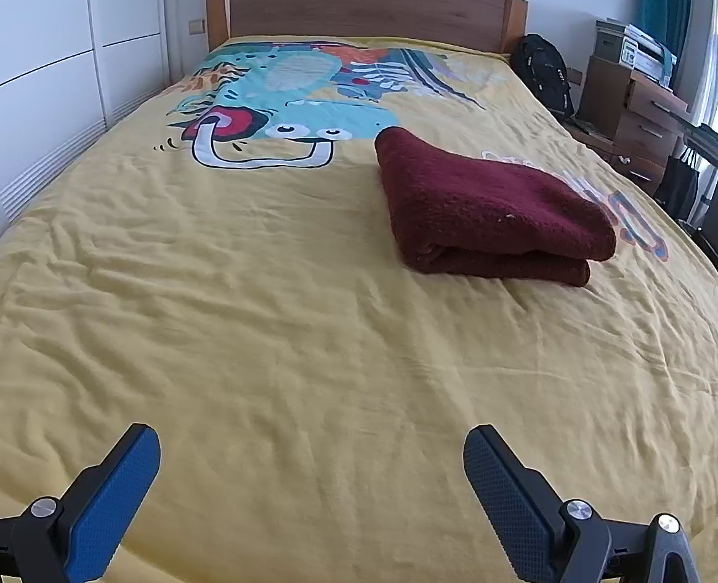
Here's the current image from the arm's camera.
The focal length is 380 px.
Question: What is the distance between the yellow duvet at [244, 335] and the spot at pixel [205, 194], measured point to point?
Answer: 26.7 cm

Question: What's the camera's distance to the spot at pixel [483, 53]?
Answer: 148.4 cm

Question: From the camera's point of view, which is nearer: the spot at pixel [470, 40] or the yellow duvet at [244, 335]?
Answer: the yellow duvet at [244, 335]

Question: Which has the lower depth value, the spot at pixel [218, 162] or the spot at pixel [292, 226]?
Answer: the spot at pixel [292, 226]

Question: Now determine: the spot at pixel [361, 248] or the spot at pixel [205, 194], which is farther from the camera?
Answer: the spot at pixel [205, 194]

